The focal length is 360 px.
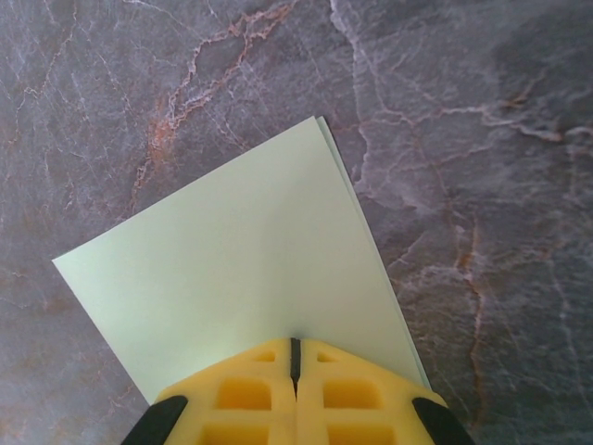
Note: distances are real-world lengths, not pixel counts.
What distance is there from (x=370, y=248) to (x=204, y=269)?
5.4cm

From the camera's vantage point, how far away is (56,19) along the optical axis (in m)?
0.115

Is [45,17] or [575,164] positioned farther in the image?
[45,17]

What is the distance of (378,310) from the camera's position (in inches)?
3.01

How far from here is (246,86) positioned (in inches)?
3.15

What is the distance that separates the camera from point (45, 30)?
121 mm

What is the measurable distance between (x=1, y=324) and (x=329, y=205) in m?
0.313

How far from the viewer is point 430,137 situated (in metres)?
0.061

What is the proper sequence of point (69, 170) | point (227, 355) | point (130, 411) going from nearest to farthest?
point (227, 355)
point (69, 170)
point (130, 411)

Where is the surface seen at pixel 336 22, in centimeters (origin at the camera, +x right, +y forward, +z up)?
(0.7, 6.5, 3.5)

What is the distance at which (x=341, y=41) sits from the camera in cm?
6.5

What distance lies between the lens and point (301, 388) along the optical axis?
66mm

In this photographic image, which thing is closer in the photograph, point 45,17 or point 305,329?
point 305,329

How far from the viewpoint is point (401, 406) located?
0.061m

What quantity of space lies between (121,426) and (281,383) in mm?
165

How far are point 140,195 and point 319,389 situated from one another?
0.274ft

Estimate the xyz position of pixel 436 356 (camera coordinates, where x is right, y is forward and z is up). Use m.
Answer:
(0.027, 0.072, -0.027)

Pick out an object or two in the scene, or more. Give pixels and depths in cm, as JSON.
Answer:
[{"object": "paper", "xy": [250, 278], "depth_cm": 9.6}]
